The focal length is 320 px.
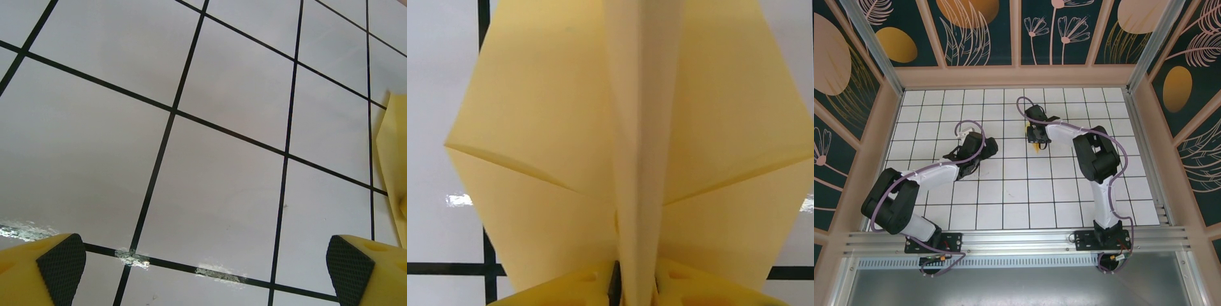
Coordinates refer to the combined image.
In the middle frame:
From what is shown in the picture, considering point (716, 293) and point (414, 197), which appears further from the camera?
point (414, 197)

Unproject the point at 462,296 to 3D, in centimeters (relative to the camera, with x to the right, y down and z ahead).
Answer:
(-4.7, 4.5, 10.2)

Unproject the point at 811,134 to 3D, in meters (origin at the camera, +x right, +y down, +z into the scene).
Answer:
(0.055, -0.005, 0.084)

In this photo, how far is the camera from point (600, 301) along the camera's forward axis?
65mm

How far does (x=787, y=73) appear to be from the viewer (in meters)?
0.086

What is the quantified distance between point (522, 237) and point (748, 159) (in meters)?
0.069

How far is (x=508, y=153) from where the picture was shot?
94 millimetres

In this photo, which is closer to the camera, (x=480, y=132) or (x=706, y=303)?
(x=706, y=303)

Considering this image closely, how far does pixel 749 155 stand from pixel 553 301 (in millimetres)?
63

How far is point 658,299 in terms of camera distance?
6.6 cm

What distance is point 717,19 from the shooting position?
89 mm

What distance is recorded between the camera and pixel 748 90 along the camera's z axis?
0.088m

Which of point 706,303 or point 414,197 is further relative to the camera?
point 414,197

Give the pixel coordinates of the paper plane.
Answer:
[638, 123]

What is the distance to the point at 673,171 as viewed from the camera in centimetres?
9.0

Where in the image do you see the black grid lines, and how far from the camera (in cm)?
(483, 2), 10.1 cm

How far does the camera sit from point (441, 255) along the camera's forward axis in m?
0.103

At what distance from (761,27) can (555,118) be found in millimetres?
64
